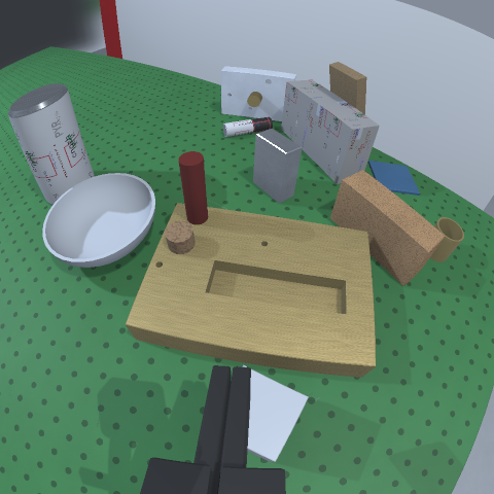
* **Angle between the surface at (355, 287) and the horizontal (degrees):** 0
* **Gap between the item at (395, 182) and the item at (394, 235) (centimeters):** 5.6
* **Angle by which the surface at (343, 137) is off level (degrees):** 90
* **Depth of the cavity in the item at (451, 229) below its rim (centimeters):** 2.6
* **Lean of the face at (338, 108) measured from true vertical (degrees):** 90
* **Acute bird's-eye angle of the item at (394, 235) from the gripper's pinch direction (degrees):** 52
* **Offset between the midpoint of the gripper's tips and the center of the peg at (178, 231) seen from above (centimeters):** 12.9
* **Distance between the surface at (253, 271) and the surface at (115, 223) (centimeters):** 14.8
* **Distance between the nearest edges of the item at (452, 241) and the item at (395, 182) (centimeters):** 7.2
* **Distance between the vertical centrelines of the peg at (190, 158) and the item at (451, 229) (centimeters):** 23.8
